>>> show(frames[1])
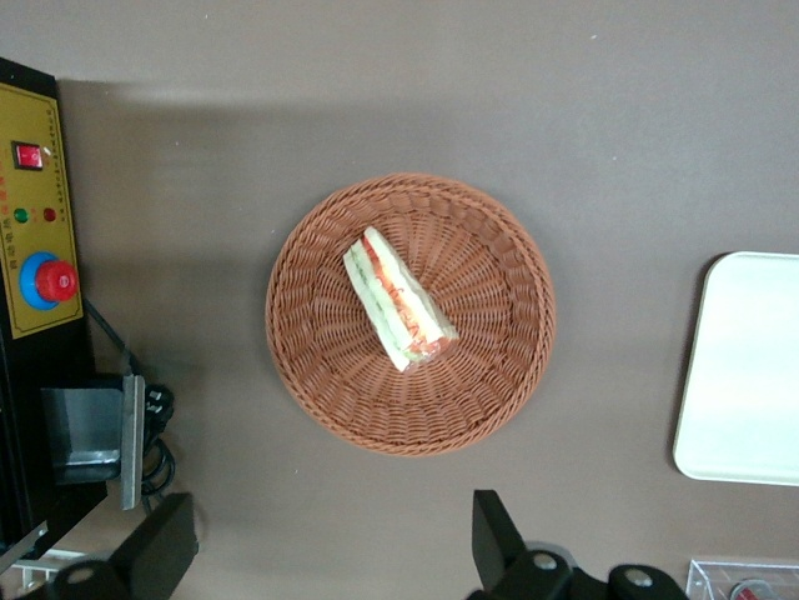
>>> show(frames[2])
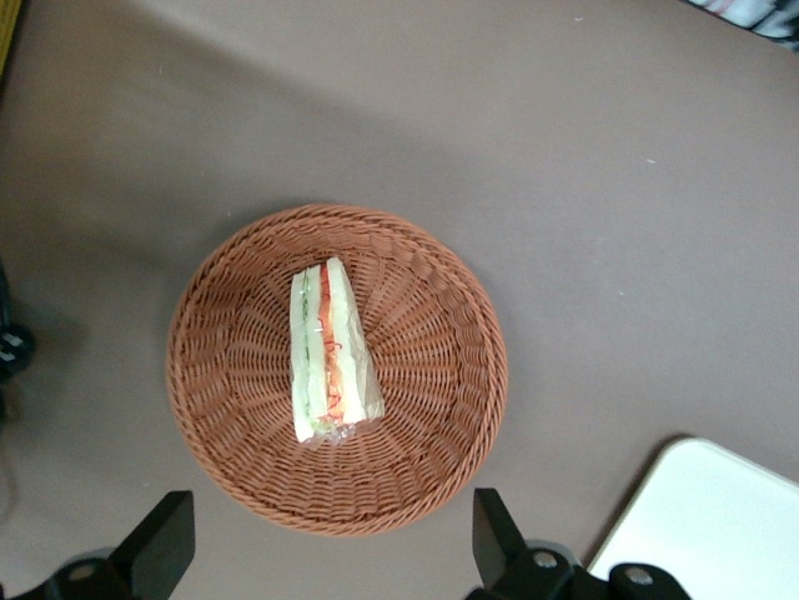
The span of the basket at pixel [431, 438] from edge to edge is 29 centimetres.
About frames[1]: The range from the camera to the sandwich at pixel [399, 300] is 44 centimetres.
